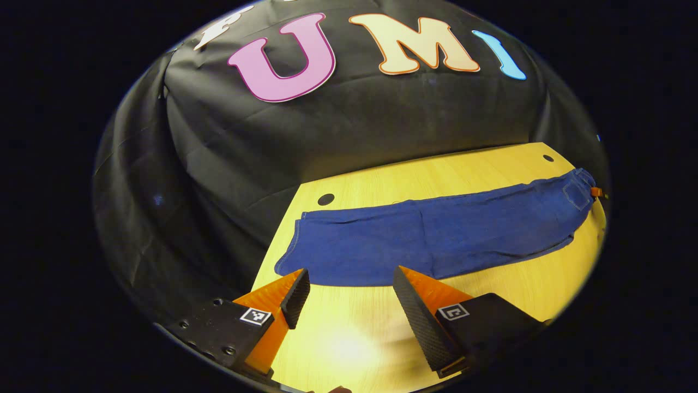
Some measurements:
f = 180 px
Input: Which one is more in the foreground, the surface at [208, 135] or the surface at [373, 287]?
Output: That would be the surface at [373, 287].
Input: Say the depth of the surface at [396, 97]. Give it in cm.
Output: It's about 37.7 cm away.
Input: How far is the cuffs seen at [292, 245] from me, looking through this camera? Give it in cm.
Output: The depth is 40.6 cm.
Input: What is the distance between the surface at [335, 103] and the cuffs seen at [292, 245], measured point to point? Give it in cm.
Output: Around 43.6 cm.
